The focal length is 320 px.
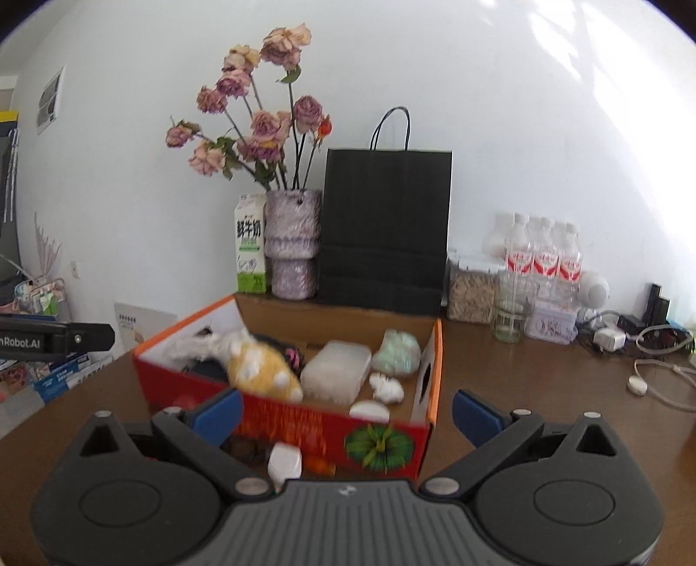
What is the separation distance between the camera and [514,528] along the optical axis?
0.040m

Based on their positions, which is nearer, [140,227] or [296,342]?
[296,342]

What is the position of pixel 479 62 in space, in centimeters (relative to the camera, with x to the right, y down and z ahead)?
(29.2, -56.5, 51.5)

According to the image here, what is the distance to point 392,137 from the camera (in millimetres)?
634

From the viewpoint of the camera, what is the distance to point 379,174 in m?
0.588

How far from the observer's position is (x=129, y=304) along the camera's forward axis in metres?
1.094

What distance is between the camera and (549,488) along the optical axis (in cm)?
4.8

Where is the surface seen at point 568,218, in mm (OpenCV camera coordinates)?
(492, -214, 578)

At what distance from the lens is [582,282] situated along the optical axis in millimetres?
572

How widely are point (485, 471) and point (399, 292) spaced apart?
59.0 cm

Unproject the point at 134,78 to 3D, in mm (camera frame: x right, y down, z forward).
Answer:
(-797, -880, 754)

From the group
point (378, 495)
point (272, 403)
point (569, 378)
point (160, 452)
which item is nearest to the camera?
point (378, 495)

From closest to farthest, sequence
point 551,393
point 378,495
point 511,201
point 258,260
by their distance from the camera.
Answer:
1. point 378,495
2. point 551,393
3. point 511,201
4. point 258,260

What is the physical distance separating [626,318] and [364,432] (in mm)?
722

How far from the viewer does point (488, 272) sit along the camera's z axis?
1.886 ft

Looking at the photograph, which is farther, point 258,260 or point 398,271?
point 258,260

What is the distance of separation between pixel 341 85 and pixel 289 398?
0.699m

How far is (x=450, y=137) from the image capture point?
0.605m

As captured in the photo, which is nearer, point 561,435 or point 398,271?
point 561,435

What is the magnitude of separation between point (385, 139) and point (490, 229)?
30.5 cm

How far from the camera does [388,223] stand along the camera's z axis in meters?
0.608

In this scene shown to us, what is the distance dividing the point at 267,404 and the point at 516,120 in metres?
0.718

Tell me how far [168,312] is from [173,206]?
1.239 feet
